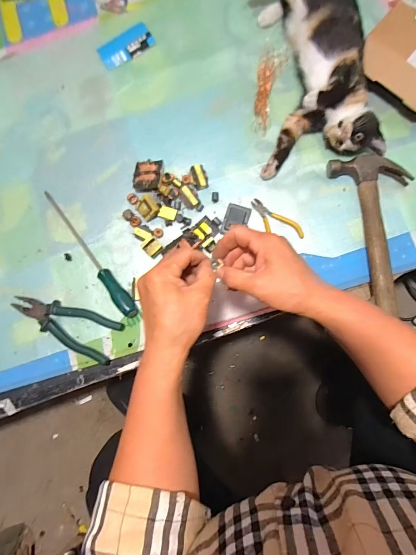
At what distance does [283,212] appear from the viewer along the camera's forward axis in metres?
0.532

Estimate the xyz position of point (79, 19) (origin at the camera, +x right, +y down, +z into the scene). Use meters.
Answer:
(-0.262, -0.528, 0.626)

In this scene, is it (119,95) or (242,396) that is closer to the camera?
(119,95)

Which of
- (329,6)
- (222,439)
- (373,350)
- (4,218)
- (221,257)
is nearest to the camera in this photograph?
(373,350)

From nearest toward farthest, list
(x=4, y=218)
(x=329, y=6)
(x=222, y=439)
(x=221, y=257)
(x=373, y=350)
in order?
1. (x=373, y=350)
2. (x=221, y=257)
3. (x=329, y=6)
4. (x=4, y=218)
5. (x=222, y=439)

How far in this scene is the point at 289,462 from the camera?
2.436 ft

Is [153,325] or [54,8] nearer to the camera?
[153,325]

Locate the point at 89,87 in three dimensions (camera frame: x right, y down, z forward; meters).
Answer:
(-0.228, -0.367, 0.591)

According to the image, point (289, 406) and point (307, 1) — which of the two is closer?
point (307, 1)

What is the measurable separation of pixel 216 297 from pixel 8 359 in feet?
1.239

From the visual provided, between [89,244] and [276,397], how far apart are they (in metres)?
0.574

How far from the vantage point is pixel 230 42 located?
1.924 feet

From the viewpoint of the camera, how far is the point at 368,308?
295 millimetres

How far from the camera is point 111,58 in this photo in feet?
1.960

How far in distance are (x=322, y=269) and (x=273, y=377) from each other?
37.6cm

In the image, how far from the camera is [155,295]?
0.300 m

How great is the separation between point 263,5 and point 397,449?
0.757 meters

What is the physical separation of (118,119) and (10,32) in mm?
323

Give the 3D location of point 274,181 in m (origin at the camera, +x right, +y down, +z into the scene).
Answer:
(0.116, -0.169, 0.538)

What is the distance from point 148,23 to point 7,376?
2.354ft

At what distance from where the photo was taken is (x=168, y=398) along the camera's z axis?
289mm

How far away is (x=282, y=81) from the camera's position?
57.0 centimetres

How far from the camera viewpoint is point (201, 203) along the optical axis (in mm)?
544
